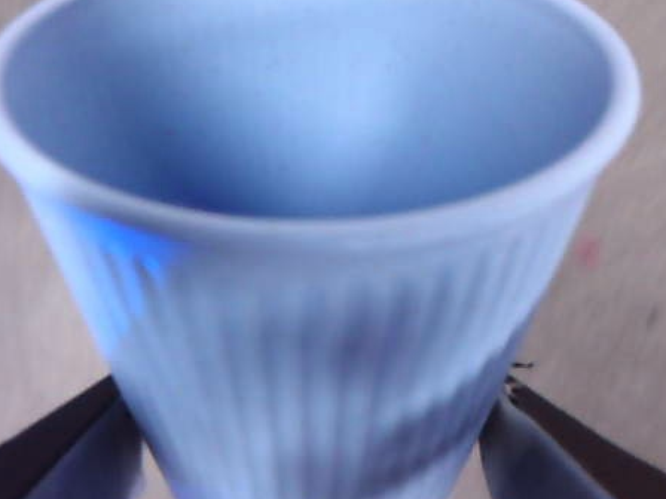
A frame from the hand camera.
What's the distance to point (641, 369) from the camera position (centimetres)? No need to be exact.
I'd say 27 cm.

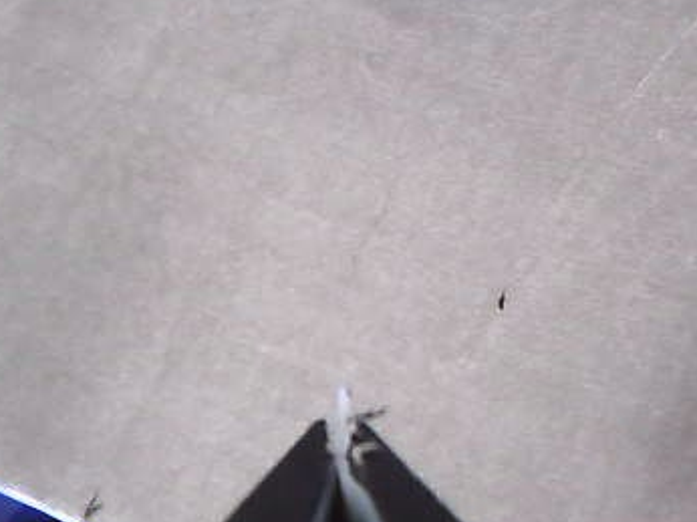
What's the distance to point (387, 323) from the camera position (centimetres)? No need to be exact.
I'd say 33 cm.

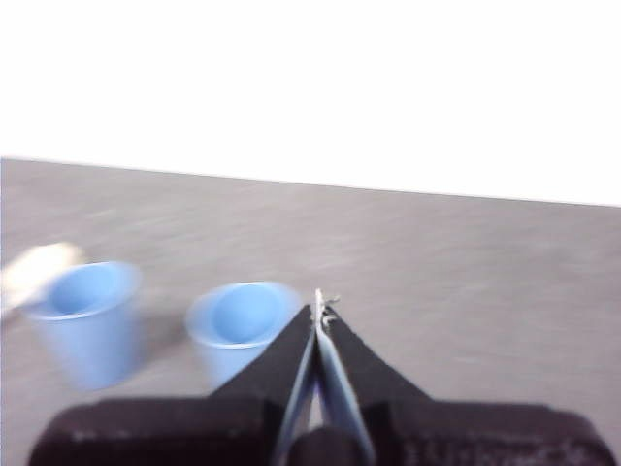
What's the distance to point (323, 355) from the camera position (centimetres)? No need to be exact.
I'd say 11 cm.

